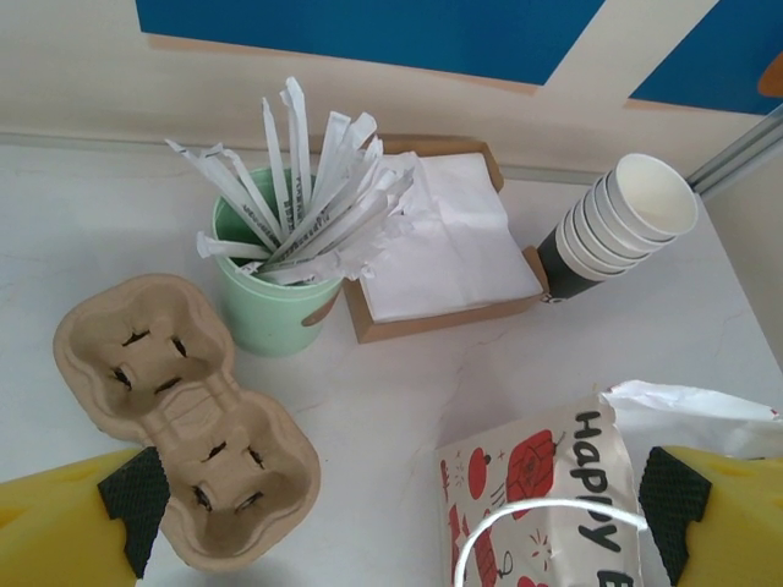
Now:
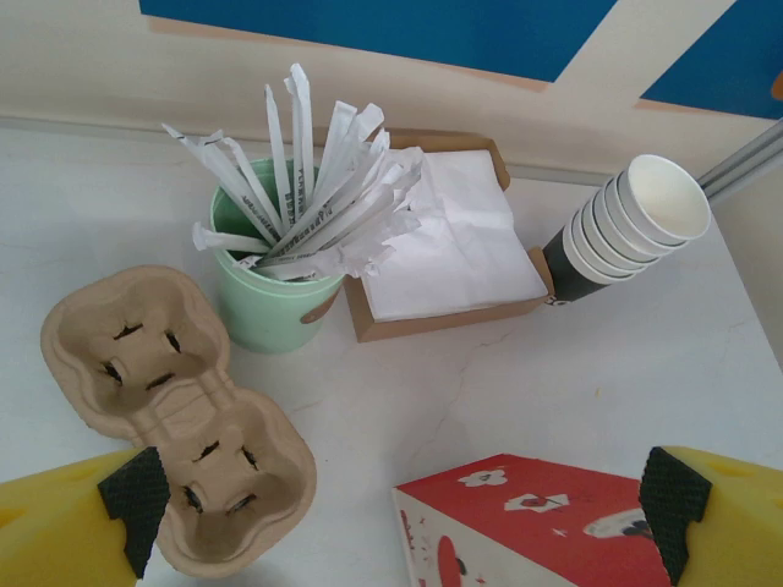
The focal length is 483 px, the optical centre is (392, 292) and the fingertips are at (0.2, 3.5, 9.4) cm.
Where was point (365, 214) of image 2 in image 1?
[361, 219]
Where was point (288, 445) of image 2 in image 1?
[292, 444]
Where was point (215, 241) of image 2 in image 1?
[218, 248]
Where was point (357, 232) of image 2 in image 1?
[354, 237]
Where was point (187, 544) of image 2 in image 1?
[198, 541]
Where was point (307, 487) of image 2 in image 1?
[312, 484]
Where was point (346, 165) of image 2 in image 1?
[342, 173]
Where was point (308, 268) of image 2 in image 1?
[308, 272]
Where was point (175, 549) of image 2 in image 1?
[186, 545]
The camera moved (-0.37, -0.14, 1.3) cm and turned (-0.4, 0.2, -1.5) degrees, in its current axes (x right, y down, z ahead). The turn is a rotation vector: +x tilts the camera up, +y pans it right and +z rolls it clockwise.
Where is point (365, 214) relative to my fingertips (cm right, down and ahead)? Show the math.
Same point in image 1: (361, 219)
Lens distortion: small
With the camera's turn undone = (361, 219) rotated by (0.4, -0.2, 1.5) degrees = (361, 215)
Disparity in x = 361 − 365 = -4 px, too small to triangulate
Estimated depth ≈ 31.3 cm
Right of the camera = (x − centre x) × depth / focal length = (365 − 392) × 31.3 / 483 = -1.7 cm
Down from the camera = (y − centre y) × depth / focal length = (214 − 292) × 31.3 / 483 = -5.1 cm
Offset = (right, down, depth) − fingertips = (-1.7, -5.1, 31.3) − (0.2, 3.5, 9.4) = (-1.9, -8.6, 21.9) cm
Between the fingers? no
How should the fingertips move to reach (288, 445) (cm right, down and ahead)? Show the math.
Same point in image 1: (292, 444)
Lens distortion: small
With the camera's turn undone = (292, 444) rotated by (0.4, -0.2, 1.5) degrees = (287, 438)
Disparity in y = 438 − 445 = -7 px, too small to triangulate
Estimated depth ≈ 33.9 cm
Right of the camera = (x − centre x) × depth / focal length = (288 − 392) × 33.9 / 483 = -7.3 cm
Down from the camera = (y − centre y) × depth / focal length = (445 − 292) × 33.9 / 483 = 10.7 cm
Offset = (right, down, depth) − fingertips = (-7.3, 10.7, 33.9) − (0.2, 3.5, 9.4) = (-7.5, 7.2, 24.5) cm
Between the fingers? no
